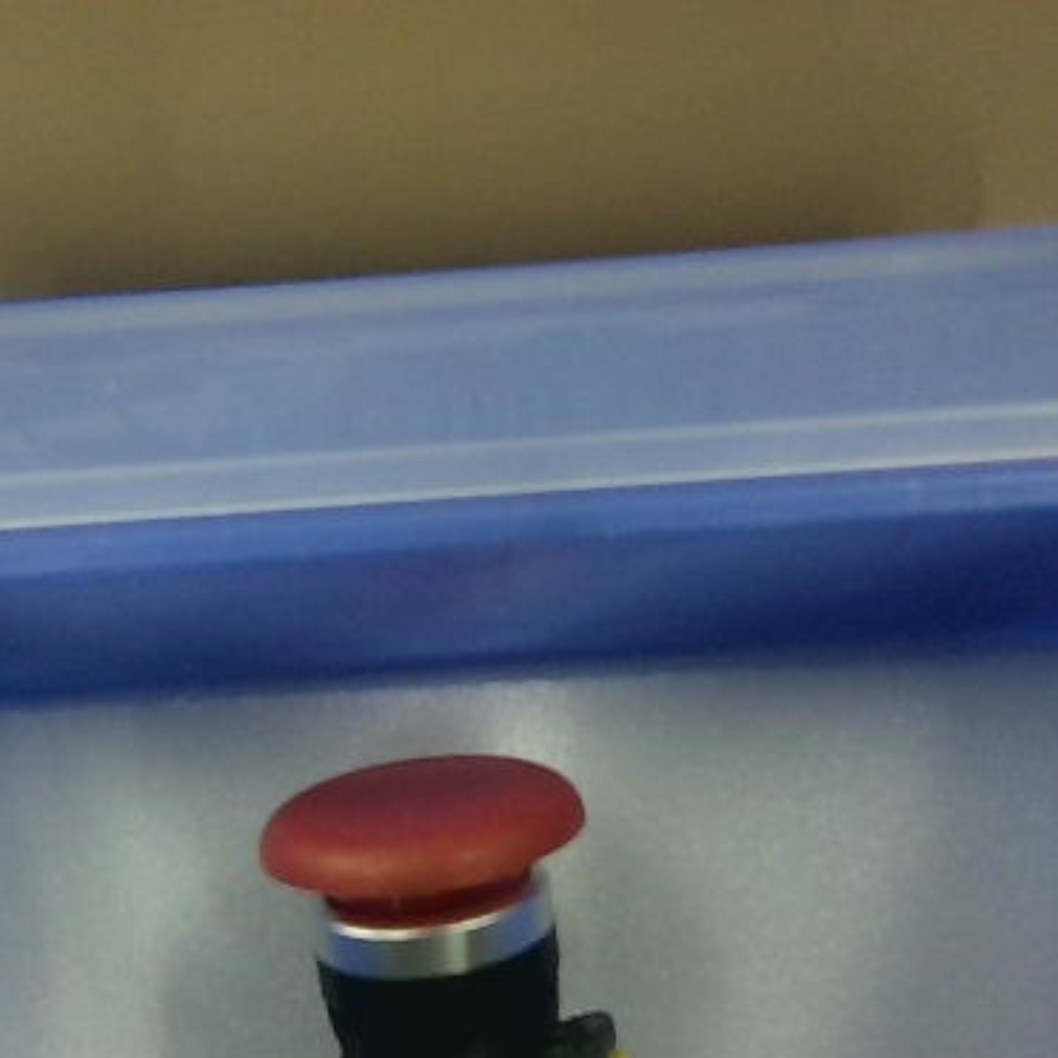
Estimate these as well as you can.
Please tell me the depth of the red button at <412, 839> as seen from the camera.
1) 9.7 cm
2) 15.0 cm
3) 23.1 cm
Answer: 2) 15.0 cm
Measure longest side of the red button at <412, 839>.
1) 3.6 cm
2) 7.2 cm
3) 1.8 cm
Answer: 1) 3.6 cm
